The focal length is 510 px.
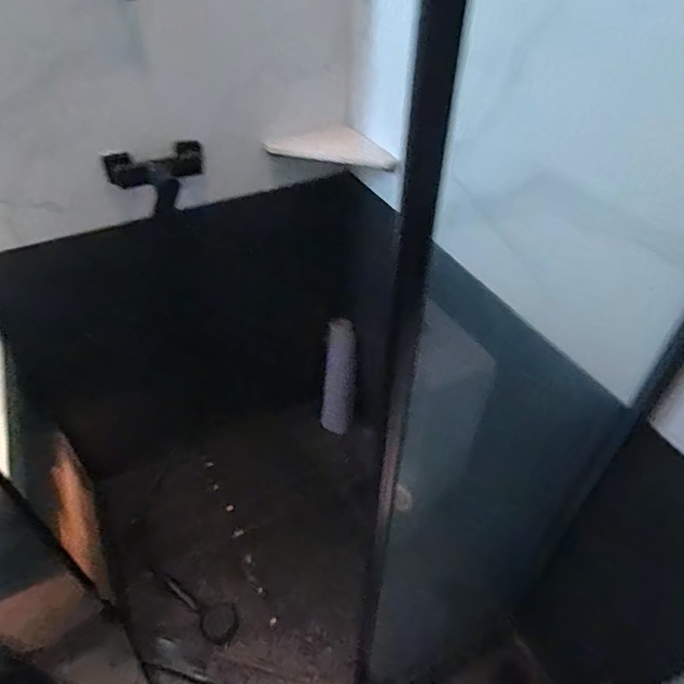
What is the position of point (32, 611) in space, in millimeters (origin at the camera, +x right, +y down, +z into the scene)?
(-693, 604, 1149)

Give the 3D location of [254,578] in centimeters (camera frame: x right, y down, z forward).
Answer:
(-26.6, 71.8, 155.9)

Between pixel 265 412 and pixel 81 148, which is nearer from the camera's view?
pixel 81 148

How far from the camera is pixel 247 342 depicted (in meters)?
1.653

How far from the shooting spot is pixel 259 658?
141.1 cm

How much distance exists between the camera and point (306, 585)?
152.0 centimetres

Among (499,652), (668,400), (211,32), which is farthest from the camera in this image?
(499,652)

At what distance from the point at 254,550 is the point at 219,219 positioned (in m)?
1.010

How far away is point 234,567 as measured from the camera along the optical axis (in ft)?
5.173

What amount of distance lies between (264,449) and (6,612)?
31.35 inches

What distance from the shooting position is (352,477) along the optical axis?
1.628m

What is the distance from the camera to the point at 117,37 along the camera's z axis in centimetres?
96.9

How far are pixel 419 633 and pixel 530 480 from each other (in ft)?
1.698

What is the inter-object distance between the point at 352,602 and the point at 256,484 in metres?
0.474

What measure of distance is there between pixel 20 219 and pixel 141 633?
1.149 m

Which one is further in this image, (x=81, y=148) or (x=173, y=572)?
(x=173, y=572)

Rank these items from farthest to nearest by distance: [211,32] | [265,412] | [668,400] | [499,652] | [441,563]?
[265,412] → [441,563] → [499,652] → [211,32] → [668,400]

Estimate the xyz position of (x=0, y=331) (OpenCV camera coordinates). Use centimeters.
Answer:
(-87.1, -2.6, 130.9)

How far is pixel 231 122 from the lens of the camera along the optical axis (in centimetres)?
120.5

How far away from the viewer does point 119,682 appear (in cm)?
136.0

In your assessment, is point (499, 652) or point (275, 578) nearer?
point (499, 652)

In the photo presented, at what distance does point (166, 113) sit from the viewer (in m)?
1.099

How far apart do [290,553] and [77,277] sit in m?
1.009
